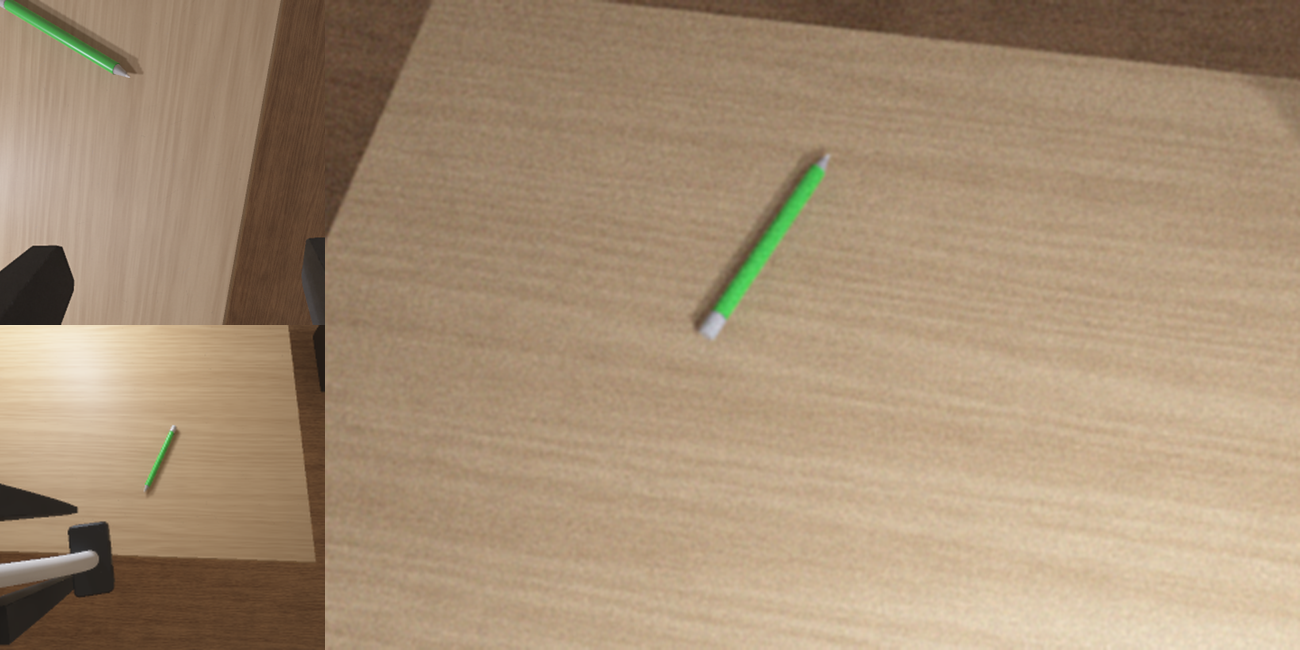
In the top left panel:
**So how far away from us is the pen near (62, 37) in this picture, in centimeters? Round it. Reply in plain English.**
The pen near (62, 37) is at a depth of 28 cm.

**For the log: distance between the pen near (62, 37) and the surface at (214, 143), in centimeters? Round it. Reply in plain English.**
The distance of the pen near (62, 37) from the surface at (214, 143) is about 16 cm.

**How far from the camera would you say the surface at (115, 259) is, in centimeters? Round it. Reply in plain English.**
From where the picture was taken, the surface at (115, 259) is about 31 cm away.

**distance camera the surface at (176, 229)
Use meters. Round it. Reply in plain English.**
Looking through the camera, the surface at (176, 229) is about 0.28 m away.

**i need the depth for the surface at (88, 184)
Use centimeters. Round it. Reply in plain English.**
From the lens, the surface at (88, 184) is about 31 cm away.

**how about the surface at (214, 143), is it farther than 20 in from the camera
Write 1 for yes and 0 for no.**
0

